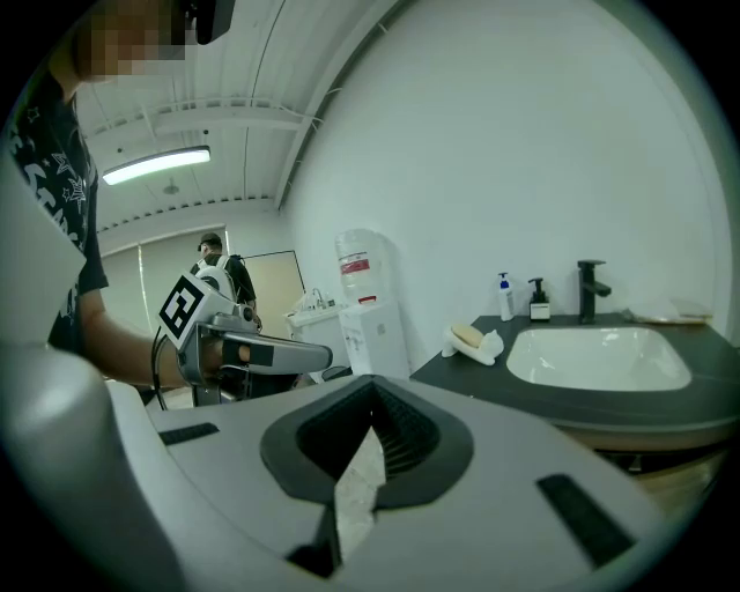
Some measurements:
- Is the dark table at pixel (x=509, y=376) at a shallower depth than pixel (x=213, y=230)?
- yes
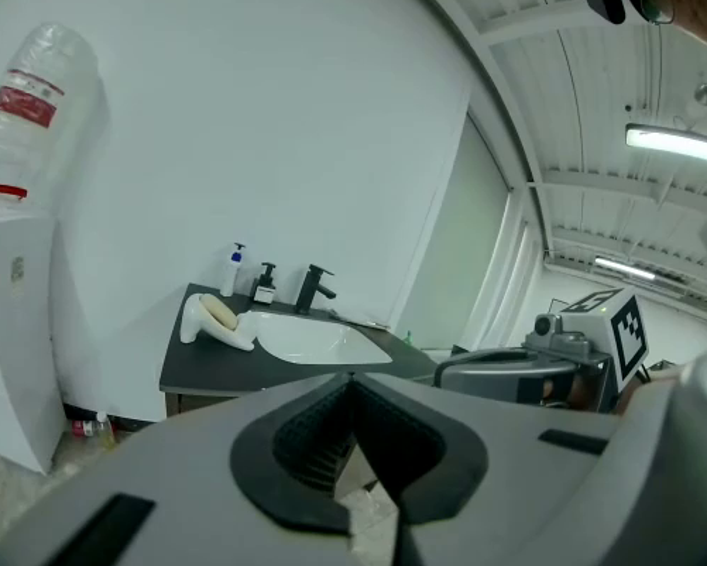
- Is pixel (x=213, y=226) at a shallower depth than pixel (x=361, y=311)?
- yes
